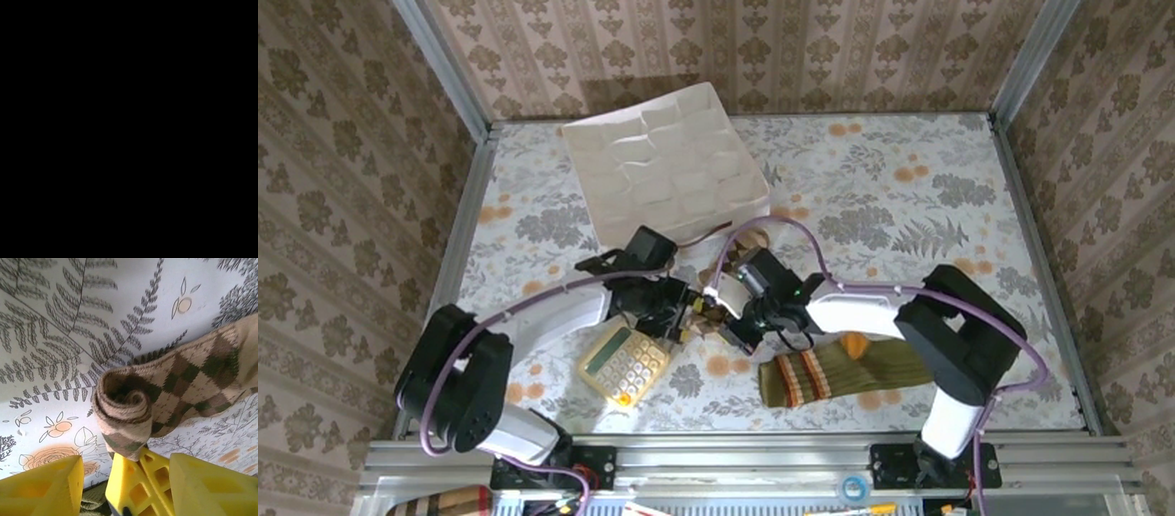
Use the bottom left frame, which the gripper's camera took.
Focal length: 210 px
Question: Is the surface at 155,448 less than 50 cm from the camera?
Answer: Yes.

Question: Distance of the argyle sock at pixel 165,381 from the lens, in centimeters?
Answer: 12.1 cm.

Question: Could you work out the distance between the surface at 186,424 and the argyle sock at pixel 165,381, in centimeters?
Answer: 9.4 cm.

